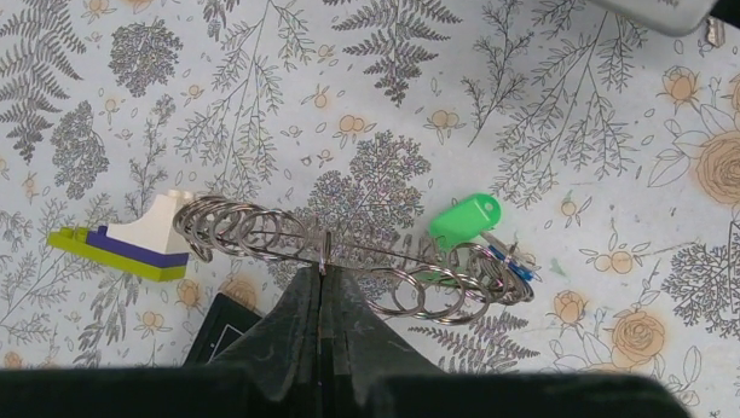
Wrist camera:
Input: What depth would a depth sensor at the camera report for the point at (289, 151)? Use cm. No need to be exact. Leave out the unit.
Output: 35
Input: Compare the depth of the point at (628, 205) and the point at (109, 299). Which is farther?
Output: point at (109, 299)
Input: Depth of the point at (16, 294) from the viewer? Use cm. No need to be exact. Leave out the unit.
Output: 40
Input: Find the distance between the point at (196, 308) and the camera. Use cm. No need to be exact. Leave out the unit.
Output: 36
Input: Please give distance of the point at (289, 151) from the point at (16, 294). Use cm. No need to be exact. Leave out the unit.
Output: 26
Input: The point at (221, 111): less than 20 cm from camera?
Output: no
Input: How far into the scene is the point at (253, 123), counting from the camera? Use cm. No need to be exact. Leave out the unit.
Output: 36
